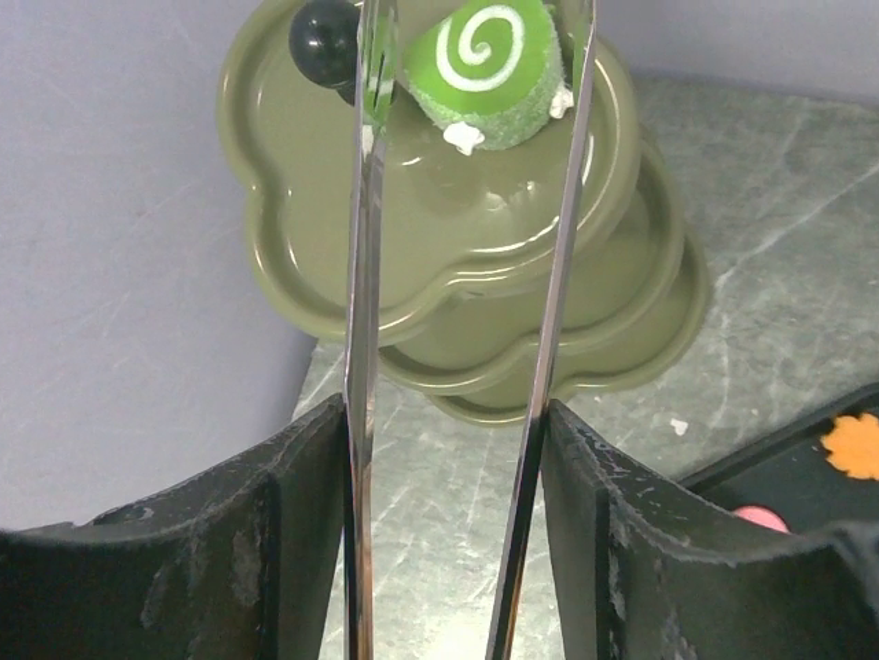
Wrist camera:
> Which arrow key, left or right, moves a cursor on this image from the orange cookie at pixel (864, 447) toward the green swirl roll?
left
> If this were one lens of a stereo pair, which would show the larger disparity between left and right images: the orange cookie or the green swirl roll?
the green swirl roll
> Applying a synthetic depth-of-field filter focused right near the lens, which would lose less detail, the green swirl roll or the orange cookie?
the green swirl roll
> Plotting raw top-origin pixel (x, y) centers on a standard y-up chart, which point sits nearer the chart's top, the green swirl roll or the orange cookie?
the orange cookie
> With the origin at the green swirl roll and x increasing to the left in the image, is the orange cookie's x coordinate negative or positive?
negative
